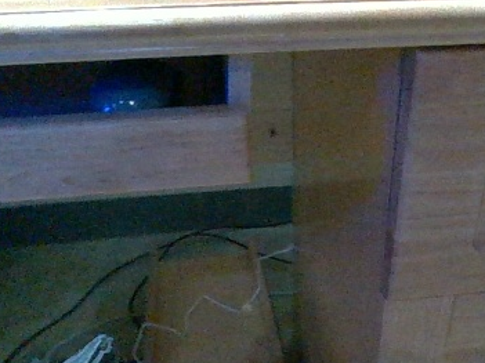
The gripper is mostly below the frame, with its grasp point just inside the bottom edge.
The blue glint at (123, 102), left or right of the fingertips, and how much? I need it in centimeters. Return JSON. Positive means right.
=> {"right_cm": -10.7}
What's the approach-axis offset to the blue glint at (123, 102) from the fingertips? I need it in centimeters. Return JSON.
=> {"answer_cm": 24.0}
